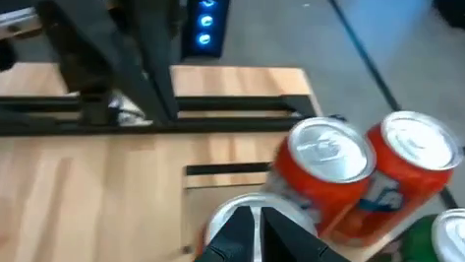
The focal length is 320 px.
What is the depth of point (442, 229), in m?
0.178
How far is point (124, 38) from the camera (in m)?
0.156
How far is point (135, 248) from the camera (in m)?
0.422
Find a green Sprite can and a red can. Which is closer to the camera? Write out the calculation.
Green Sprite can: at (457, 249), depth ≈ 17.0 cm
Red can: at (418, 150), depth ≈ 21.5 cm
Comparison: 17.0 < 21.5
Closer: green Sprite can
